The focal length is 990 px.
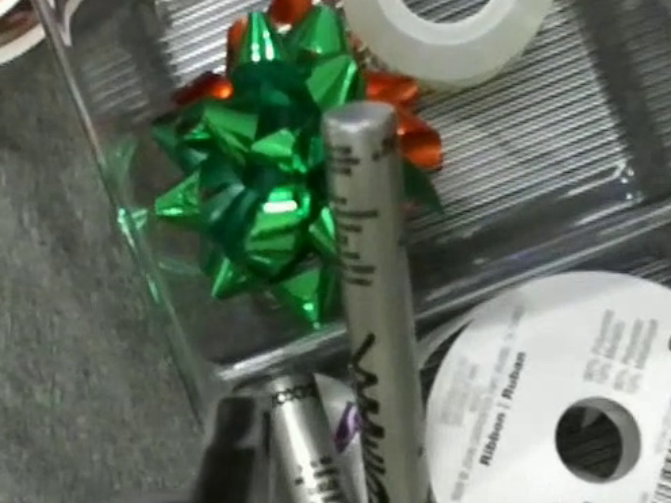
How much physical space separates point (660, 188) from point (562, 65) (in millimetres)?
42

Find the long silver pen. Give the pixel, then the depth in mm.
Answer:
(380,340), 209 mm

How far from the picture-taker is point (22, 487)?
290 mm

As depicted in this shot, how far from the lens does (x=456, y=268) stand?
0.266 metres

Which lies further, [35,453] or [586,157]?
[35,453]

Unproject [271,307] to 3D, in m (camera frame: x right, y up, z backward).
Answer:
(-0.016, -0.014, -0.252)

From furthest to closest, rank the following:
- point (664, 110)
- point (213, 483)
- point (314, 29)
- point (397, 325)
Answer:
point (664, 110) > point (314, 29) > point (397, 325) > point (213, 483)

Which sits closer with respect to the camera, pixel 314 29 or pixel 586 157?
pixel 314 29

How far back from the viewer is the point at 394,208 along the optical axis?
0.654 ft

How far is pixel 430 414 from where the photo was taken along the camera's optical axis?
9.51 inches

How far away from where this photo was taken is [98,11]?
0.921 feet

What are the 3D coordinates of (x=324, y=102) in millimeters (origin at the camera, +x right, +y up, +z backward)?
(-2, 33, -222)

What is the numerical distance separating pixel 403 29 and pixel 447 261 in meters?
0.061

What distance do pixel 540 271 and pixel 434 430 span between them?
52mm

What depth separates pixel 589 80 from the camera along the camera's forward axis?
264 mm

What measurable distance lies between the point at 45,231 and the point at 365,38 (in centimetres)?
10.8

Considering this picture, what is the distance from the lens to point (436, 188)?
0.878 feet

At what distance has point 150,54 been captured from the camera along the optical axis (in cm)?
28.0
